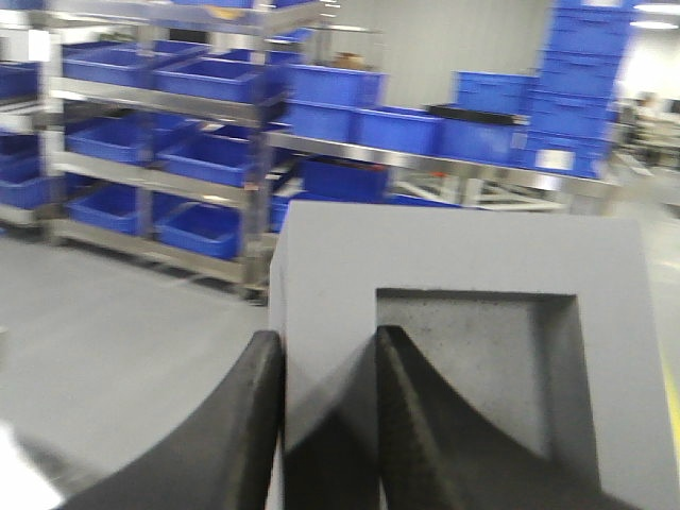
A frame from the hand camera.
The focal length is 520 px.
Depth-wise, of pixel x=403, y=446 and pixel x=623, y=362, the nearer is pixel x=403, y=446.
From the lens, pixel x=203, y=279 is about 283.4 cm away.
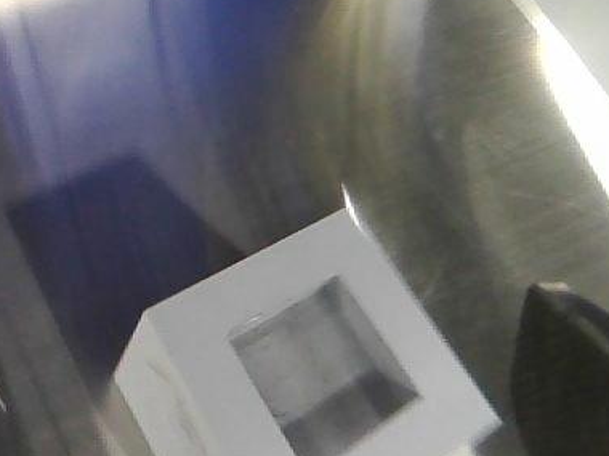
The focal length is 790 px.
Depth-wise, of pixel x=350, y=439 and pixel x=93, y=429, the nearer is pixel x=350, y=439.
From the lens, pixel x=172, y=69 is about 40.0 cm away.
